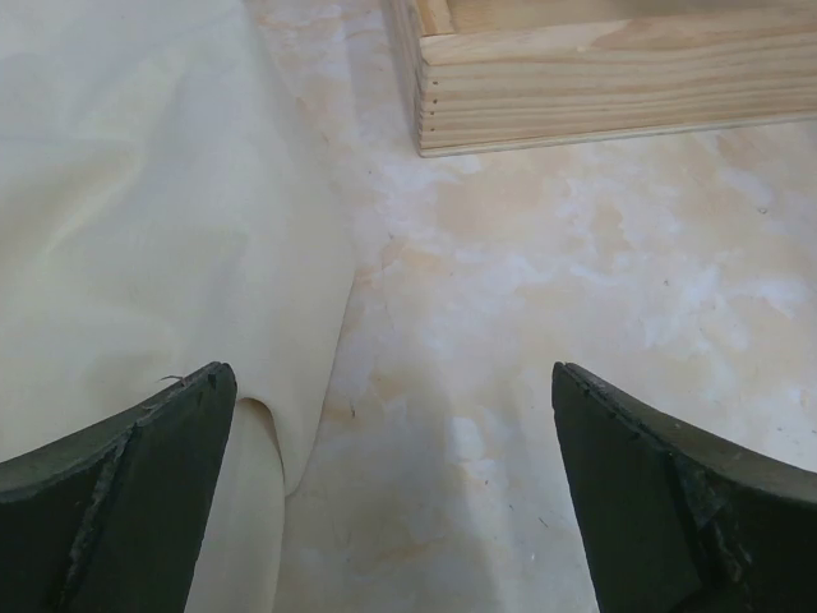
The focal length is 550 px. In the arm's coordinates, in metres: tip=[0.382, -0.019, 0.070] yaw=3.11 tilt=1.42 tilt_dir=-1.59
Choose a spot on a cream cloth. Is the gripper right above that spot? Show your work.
Cream cloth: pixel (32, 217)
Going straight down, the gripper lands at: (396, 440)
Error right in the image ≈ -0.134 m
Error up in the image ≈ 0.072 m
Image right, in the arm's axes = (cos(yaw), sin(yaw)) = (cos(3.11), sin(3.11)) = (-1.000, 0.032)
Image up, in the arm's axes = (-sin(yaw), cos(yaw)) = (-0.032, -1.000)
Move = error right · image right + error up · image up = -0.134 · (-1.000, 0.032) + 0.072 · (-0.032, -1.000) = (0.132, -0.076) m
New position = tip + move = (0.382, -0.019) + (0.132, -0.076) = (0.514, -0.095) m
Length of the move = √(0.132² + (-0.076)²) = 0.152 m
Lined up (within 0.02 m)? 0.152 ≥ 0.02, so no
